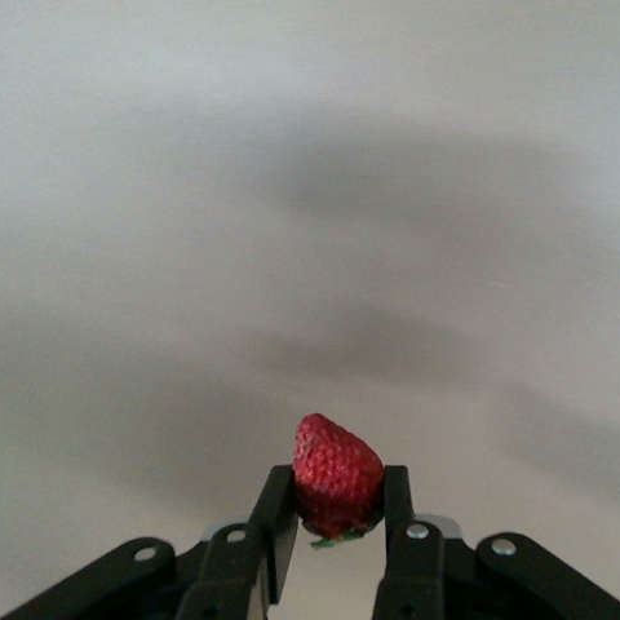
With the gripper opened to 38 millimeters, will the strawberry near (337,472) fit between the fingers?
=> yes
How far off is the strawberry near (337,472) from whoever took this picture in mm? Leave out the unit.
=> 140
